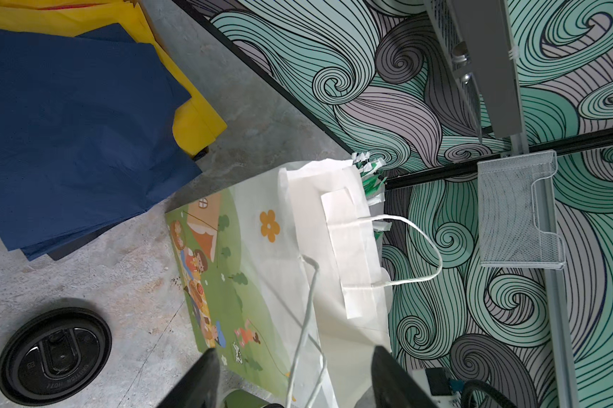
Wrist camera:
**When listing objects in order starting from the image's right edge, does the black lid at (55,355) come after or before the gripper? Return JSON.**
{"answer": "after"}

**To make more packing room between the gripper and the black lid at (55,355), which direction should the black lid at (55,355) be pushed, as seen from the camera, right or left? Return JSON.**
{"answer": "left"}

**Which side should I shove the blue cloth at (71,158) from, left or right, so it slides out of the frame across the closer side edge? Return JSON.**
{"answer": "right"}

